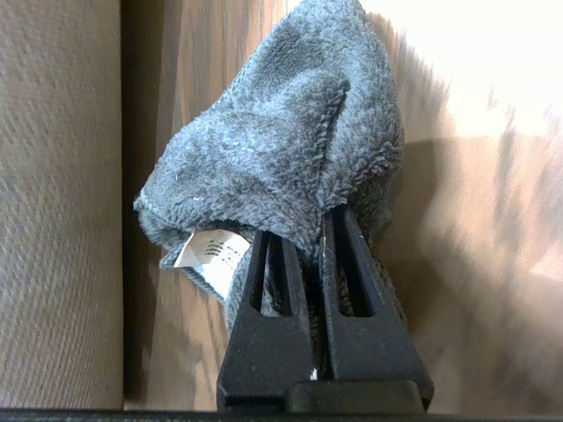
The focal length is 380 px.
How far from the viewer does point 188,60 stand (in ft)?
0.61

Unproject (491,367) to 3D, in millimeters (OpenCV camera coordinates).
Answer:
(71, 53, 128)

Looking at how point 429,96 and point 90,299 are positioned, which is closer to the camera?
point 429,96

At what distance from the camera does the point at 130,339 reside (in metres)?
0.30

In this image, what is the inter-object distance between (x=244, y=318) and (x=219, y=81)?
0.13 metres

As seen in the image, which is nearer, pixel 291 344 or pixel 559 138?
pixel 291 344

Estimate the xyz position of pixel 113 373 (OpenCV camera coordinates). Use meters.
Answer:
(-0.118, 0.114, 0.260)

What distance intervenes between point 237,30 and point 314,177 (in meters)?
0.09

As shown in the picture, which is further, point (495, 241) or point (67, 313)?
point (67, 313)

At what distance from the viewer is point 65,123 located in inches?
6.29

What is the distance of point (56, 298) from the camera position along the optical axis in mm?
190

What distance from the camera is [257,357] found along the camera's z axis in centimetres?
7.4

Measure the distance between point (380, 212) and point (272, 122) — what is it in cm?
4.8

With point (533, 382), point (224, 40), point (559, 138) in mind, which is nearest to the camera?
point (559, 138)

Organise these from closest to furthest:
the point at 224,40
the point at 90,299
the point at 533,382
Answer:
the point at 533,382
the point at 224,40
the point at 90,299

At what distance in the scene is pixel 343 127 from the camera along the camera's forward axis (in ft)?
0.36

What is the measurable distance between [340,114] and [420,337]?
0.09m

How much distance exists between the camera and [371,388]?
64 millimetres

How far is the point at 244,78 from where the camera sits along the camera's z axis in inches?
4.93

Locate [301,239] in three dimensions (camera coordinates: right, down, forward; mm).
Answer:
(5, 8, 104)

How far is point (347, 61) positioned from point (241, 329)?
0.270 feet

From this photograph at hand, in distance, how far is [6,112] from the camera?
141 mm

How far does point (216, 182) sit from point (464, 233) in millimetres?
80
